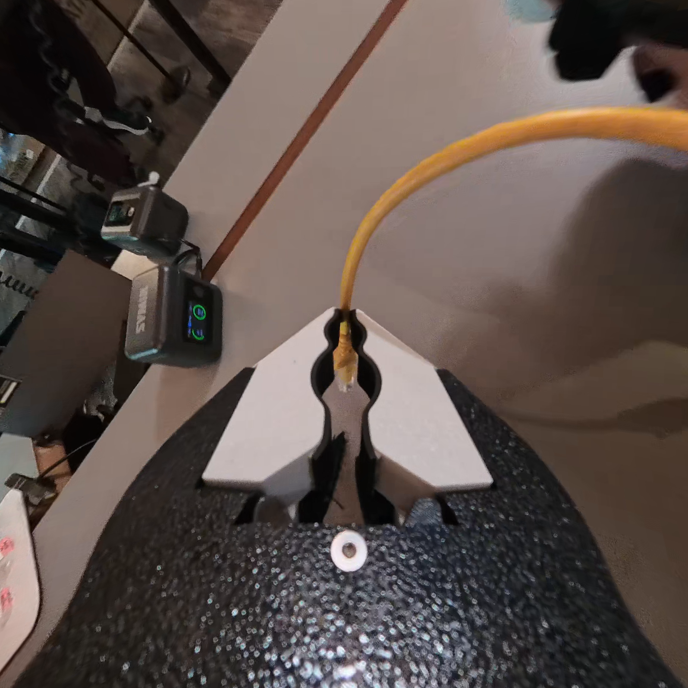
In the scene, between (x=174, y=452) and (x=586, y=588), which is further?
(x=174, y=452)

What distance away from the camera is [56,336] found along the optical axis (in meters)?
0.350

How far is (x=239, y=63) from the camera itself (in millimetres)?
1632

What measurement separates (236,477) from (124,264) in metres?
0.428

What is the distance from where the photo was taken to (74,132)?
4.532 feet

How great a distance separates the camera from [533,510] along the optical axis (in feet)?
0.192

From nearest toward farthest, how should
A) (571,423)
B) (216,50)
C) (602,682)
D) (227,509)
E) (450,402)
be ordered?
(602,682)
(227,509)
(450,402)
(571,423)
(216,50)

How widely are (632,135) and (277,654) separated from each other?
116mm

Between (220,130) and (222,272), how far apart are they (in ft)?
0.608

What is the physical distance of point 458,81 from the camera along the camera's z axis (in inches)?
8.72

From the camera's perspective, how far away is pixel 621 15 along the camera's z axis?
0.079 meters

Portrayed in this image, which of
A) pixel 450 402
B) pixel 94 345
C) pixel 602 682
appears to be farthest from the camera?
pixel 94 345

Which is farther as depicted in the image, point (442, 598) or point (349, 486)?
point (349, 486)

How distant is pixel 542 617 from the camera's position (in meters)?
0.043

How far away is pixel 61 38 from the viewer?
4.409ft

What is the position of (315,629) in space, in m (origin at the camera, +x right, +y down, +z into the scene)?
(-0.004, 0.039, 0.042)

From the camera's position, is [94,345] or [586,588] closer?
[586,588]

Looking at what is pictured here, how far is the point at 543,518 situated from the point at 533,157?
214 millimetres

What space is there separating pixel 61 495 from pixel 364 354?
0.432 metres

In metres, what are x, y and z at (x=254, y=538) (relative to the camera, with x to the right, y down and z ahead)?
(-0.015, 0.033, 0.051)

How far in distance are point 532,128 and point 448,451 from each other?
85 millimetres

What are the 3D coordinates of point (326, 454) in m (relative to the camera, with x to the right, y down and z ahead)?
(-0.011, 0.069, 0.188)

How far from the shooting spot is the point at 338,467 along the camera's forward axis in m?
0.202
